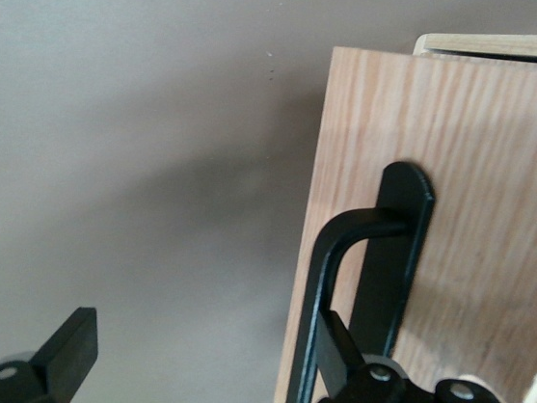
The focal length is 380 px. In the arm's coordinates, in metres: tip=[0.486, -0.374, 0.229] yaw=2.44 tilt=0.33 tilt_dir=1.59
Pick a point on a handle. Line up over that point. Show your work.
Handle: at (330, 259)
Where the gripper would land: (166, 142)
Gap right in the picture: about 0.047 m
Gap up in the picture: about 0.027 m (measured parallel to the ground, though from here the point appears below the landing spot)
Picture right, in the arm's axes = (cos(yaw), sin(yaw)) = (cos(2.44), sin(2.44)) = (-0.764, 0.645)
Picture up, in the arm's axes = (-sin(yaw), cos(yaw)) = (-0.645, -0.764)
Move = gap right * picture right + gap up * picture up = 0.047 * (-0.764, 0.645) + 0.027 * (-0.645, -0.764) = (-0.053, 0.010) m
Target = tip + move = (0.486, -0.374) + (-0.053, 0.010) = (0.433, -0.364) m
Length of the move = sqrt((-0.053)^2 + 0.010^2) = 0.054 m
Lined up before moving (within 0.02 m)? 0.054 >= 0.02, so no
